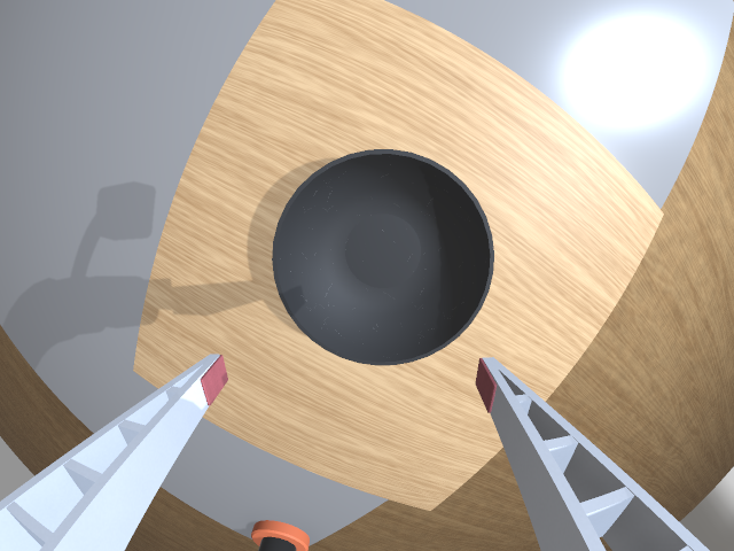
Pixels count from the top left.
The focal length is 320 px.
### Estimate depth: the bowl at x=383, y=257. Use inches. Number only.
9.7

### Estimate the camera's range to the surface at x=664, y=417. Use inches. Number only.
42.3

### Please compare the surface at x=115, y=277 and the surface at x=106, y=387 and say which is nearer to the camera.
surface at x=115, y=277

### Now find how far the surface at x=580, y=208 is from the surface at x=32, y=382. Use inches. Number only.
106.7

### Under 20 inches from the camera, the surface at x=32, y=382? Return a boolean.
false

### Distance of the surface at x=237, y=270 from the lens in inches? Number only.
10.2

